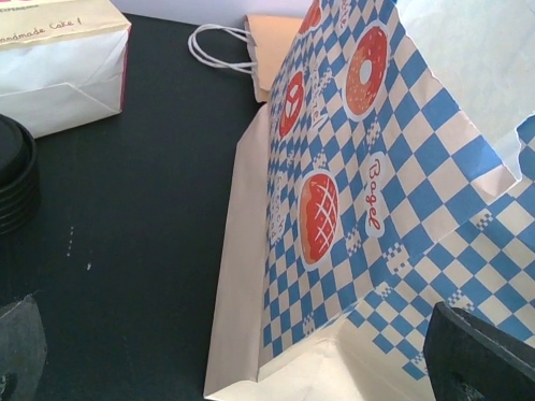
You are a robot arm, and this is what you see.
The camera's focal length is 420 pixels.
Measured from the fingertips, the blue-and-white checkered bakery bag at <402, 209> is 98 millimeters away.
